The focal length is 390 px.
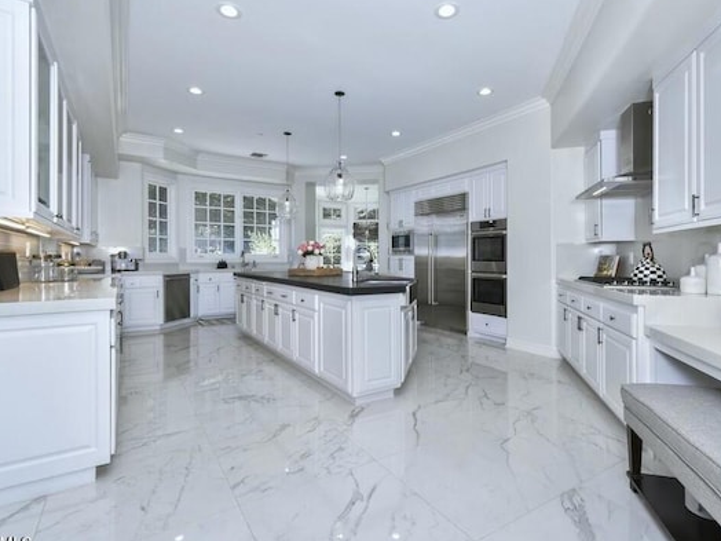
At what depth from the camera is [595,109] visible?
3171mm

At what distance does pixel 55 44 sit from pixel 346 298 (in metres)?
2.29

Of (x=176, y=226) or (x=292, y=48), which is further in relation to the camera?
(x=176, y=226)

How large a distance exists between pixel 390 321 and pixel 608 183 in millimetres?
2053

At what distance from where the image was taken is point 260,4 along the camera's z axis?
9.10 ft

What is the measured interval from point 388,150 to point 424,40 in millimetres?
3039

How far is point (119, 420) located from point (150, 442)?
50 cm

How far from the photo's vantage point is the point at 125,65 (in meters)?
3.56

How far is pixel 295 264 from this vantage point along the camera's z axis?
285 inches

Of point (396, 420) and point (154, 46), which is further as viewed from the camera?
point (154, 46)

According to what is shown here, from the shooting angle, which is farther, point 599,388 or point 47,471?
point 599,388

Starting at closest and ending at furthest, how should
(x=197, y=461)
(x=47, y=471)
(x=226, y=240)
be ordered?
(x=47, y=471)
(x=197, y=461)
(x=226, y=240)

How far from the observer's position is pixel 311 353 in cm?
330

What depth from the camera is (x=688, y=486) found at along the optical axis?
123cm

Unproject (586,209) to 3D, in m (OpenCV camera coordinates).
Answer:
(2.39, -0.63, 4.05)

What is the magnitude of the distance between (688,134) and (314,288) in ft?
8.51

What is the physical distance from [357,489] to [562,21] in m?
3.42

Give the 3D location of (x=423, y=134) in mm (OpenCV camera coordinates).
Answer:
(874, -1878, 5409)

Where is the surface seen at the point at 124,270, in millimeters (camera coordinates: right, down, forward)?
(-3400, 6, 5769)

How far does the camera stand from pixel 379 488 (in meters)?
1.84

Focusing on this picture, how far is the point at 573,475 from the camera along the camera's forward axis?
1914 millimetres

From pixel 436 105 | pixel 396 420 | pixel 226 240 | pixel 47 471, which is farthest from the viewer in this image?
pixel 226 240

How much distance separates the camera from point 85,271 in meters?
5.10
